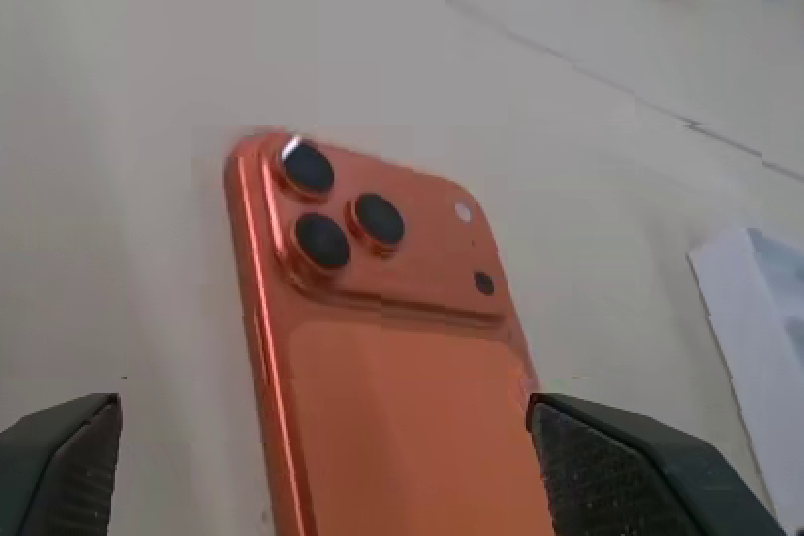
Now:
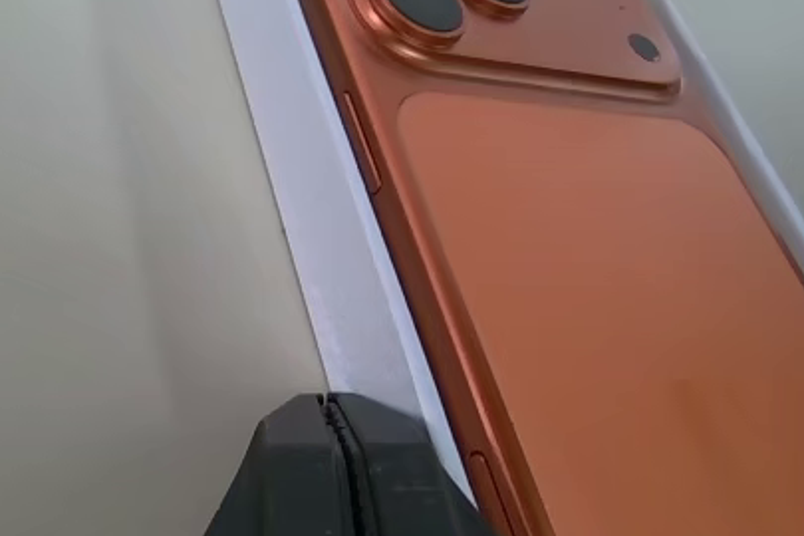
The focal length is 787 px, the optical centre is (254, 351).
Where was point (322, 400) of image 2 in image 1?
on the gripper
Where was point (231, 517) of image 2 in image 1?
on the gripper
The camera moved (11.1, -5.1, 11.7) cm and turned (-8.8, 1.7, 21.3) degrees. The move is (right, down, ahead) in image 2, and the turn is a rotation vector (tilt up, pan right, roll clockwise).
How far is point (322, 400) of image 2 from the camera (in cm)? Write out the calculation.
Match in image 1: it moves with the camera, so can't triangulate
Depth by eye ≈ 9.7 cm
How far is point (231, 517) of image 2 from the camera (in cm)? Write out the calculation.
Match in image 1: it moves with the camera, so can't triangulate
Depth by eye ≈ 7.2 cm
